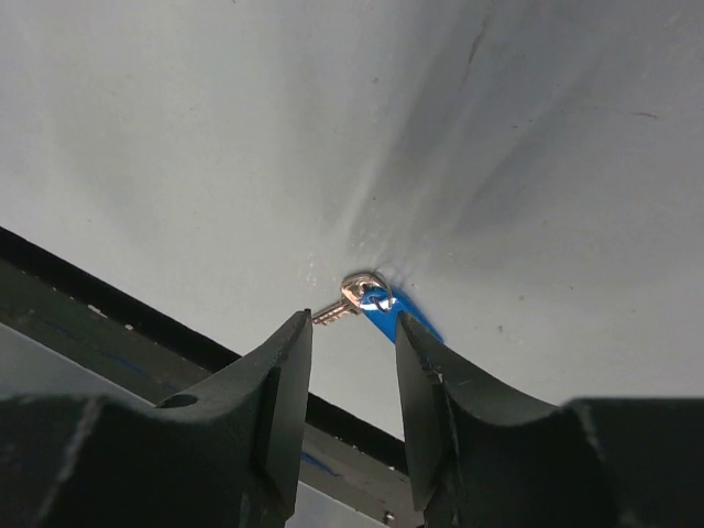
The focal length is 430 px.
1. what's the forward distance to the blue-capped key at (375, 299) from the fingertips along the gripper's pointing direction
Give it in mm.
23mm.
